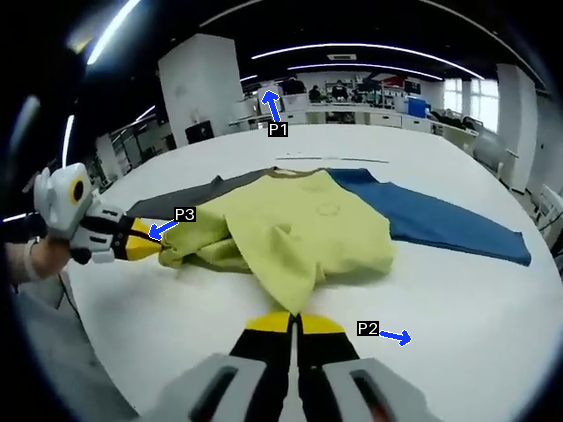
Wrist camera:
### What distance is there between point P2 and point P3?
approx. 1.0 ft

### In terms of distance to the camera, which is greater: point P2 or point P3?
point P3

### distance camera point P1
approx. 6.3 ft

